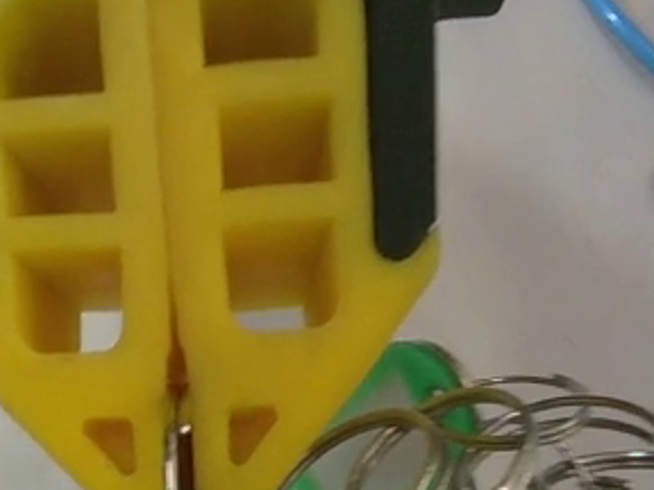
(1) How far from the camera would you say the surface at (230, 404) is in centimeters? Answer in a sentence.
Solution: The surface at (230, 404) lies at roughly 8.5 cm from the camera.
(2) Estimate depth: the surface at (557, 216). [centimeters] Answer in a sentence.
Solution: The depth of the surface at (557, 216) is 34.8 cm.
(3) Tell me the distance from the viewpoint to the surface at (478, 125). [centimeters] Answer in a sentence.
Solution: The camera sees the surface at (478, 125) at a depth of 35.8 cm.
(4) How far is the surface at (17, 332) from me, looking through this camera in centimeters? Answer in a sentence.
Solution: The surface at (17, 332) sits 8.1 cm from the camera.
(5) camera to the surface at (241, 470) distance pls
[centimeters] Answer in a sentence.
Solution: The camera depth at the surface at (241, 470) is 8.6 cm.
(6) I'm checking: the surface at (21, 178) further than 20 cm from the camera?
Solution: No.
